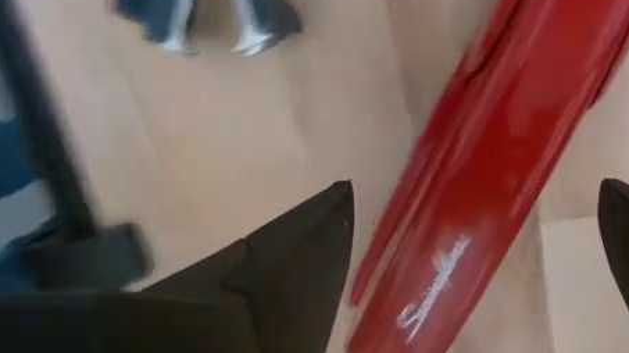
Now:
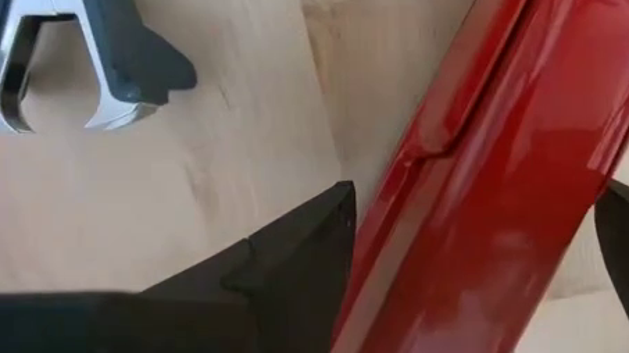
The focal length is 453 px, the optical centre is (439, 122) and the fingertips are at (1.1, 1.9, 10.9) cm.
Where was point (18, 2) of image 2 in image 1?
out of view
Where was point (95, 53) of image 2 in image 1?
[240, 0]
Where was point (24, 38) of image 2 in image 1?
out of view
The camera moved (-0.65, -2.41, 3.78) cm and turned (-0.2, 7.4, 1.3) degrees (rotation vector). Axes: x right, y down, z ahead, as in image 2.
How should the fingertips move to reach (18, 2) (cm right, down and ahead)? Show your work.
Match in image 1: out of view, so can't triangulate
Estimated depth ≈ 10.7 cm
Right of the camera ≈ -10.1 cm
Down from the camera ≈ -2.9 cm
Offset = (right, down, depth) - fingertips = (-10.1, -2.9, 10.7) - (1.1, 1.9, 10.9) = (-11.2, -4.8, -0.2) cm
If I closed now, would that point be between the fingertips? no
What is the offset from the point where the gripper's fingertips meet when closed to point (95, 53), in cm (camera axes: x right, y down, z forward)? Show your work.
Match in image 1: (240, 0)
Lens distortion: small
Without the rotation = (240, 0) rotated by (0.2, -7.4, -1.3) degrees = (162, -5)
Parallax in x = 162 - 95 = 67 px
Pixels from centre = 162 - 439 = -277 px
Depth = (focal length · move right - pixels from centre · move ahead) / parallax = (453 · (-0.65) - (-277) · 3.78) / 67 = (-294.45 - (-1047.06)) / 67 = 752.61 / 67 = 11.2 cm
Right of the camera = (x - centre x) · depth / focal length = (95 - 439) · 11.2 / 453 = -8.5 cm
Down from the camera = (y - centre y) · depth / focal length = (53 - 122) · 11.2 / 453 = -1.7 cm
Offset = (right, down, depth) - fingertips = (-8.5, -1.7, 11.2) - (1.1, 1.9, 10.9) = (-9.6, -3.6, 0.3) cm
If I closed now, would that point be between the fingertips? no
